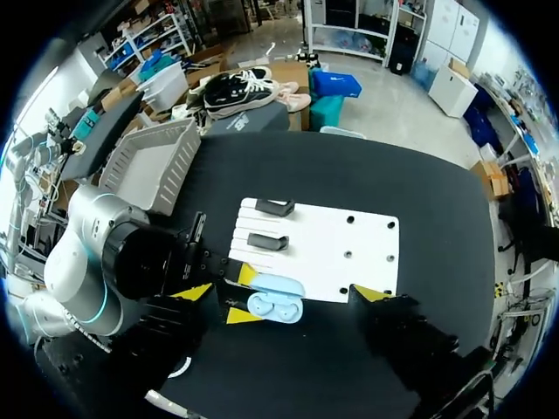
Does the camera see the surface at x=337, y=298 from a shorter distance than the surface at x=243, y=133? Yes.
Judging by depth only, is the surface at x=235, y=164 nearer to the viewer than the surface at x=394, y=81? Yes.
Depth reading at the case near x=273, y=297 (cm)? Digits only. 15.2
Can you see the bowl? No.
